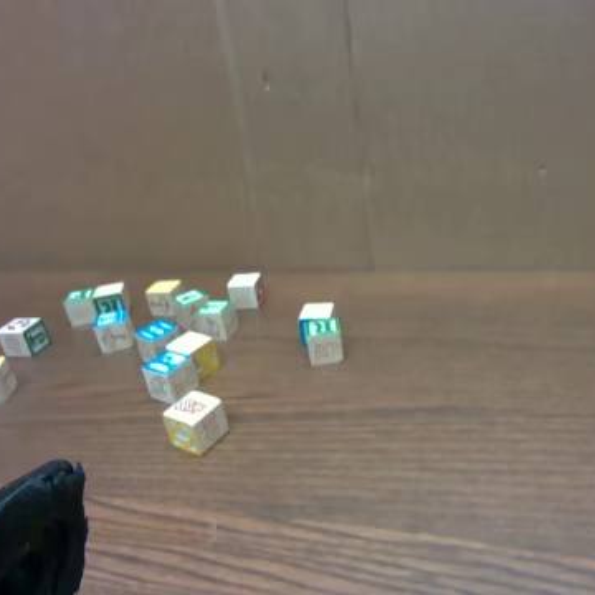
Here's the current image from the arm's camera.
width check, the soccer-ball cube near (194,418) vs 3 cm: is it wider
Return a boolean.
True
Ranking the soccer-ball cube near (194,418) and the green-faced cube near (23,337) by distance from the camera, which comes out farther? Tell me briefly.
The green-faced cube sits farther back.
